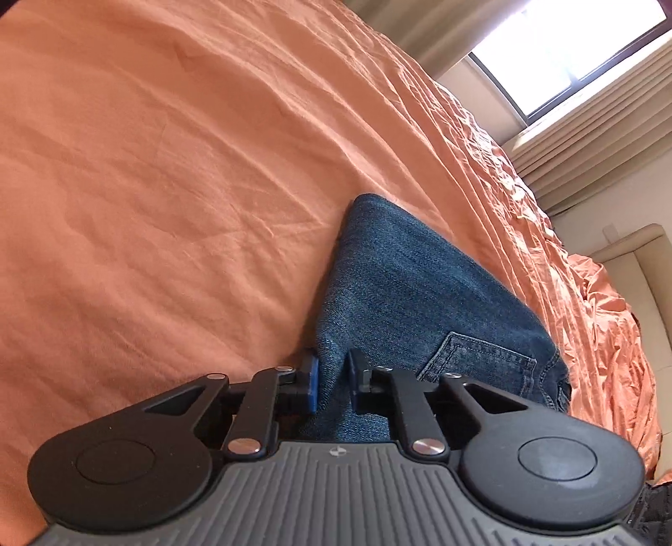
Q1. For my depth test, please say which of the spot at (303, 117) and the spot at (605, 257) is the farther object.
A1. spot at (605, 257)

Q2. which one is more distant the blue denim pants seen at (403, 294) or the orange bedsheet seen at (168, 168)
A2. blue denim pants

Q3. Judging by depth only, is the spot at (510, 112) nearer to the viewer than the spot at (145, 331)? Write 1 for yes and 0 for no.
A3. 0

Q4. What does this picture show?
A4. It shows a two-fingered gripper at a folded blue denim item on a bed with an orange sheet.

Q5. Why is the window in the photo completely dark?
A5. The window isn't dark; bright light is coming through it.

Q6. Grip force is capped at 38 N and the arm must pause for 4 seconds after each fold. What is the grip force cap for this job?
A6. 38 N

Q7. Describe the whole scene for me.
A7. A folded piece of blue denim with a stitched pocket lies on an orange sheet spread over a bed, with a dark gripper reaching in from the bottom of the view. In the background there are beige curtains beside a bright window, and a cream padded headboard on the right.

